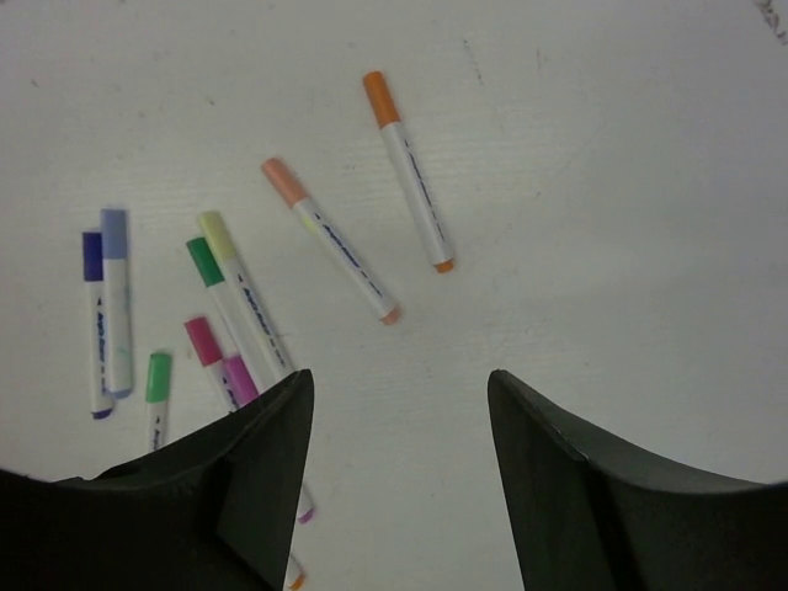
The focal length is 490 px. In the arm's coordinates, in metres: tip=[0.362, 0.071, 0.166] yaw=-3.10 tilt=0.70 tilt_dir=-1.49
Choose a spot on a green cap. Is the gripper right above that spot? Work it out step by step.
Green cap: at (198, 246)
Where the gripper would land: (410, 288)
Error right in the image ≈ -0.129 m
Error up in the image ≈ 0.026 m
Image right, in the arm's axes = (cos(yaw), sin(yaw)) = (cos(-3.10), sin(-3.10)) = (-0.999, -0.042)
Image up, in the arm's axes = (-sin(yaw), cos(yaw)) = (0.042, -0.999)
Move = error right * image right + error up * image up = -0.129 * (-0.999, -0.042) + 0.026 * (0.042, -0.999) = (0.130, -0.021) m
Target = tip + move = (0.362, 0.071) + (0.130, -0.021) = (0.492, 0.050) m
Length of the move = sqrt(0.130^2 + (-0.021)^2) = 0.132 m
Lined up (within 0.02 m)? 0.132 >= 0.02, so no
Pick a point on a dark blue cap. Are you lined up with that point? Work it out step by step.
Dark blue cap: at (91, 239)
Where the gripper would land: (410, 288)
Error right in the image ≈ -0.196 m
Error up in the image ≈ 0.031 m
Image right, in the arm's axes = (cos(yaw), sin(yaw)) = (cos(-3.10), sin(-3.10)) = (-0.999, -0.042)
Image up, in the arm's axes = (-sin(yaw), cos(yaw)) = (0.042, -0.999)
Move = error right * image right + error up * image up = -0.196 * (-0.999, -0.042) + 0.031 * (0.042, -0.999) = (0.197, -0.023) m
Target = tip + move = (0.362, 0.071) + (0.197, -0.023) = (0.559, 0.048) m
Length of the move = sqrt(0.197^2 + (-0.023)^2) = 0.198 m
Lined up (within 0.02 m)? 0.198 >= 0.02, so no
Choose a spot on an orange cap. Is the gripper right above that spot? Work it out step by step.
Orange cap: at (376, 86)
Where the gripper would land: (410, 288)
Error right in the image ≈ -0.020 m
Error up in the image ≈ 0.118 m
Image right, in the arm's axes = (cos(yaw), sin(yaw)) = (cos(-3.10), sin(-3.10)) = (-0.999, -0.042)
Image up, in the arm's axes = (-sin(yaw), cos(yaw)) = (0.042, -0.999)
Move = error right * image right + error up * image up = -0.020 * (-0.999, -0.042) + 0.118 * (0.042, -0.999) = (0.025, -0.117) m
Target = tip + move = (0.362, 0.071) + (0.025, -0.117) = (0.387, -0.046) m
Length of the move = sqrt(0.025^2 + (-0.117)^2) = 0.120 m
Lined up (within 0.02 m)? 0.120 >= 0.02, so no
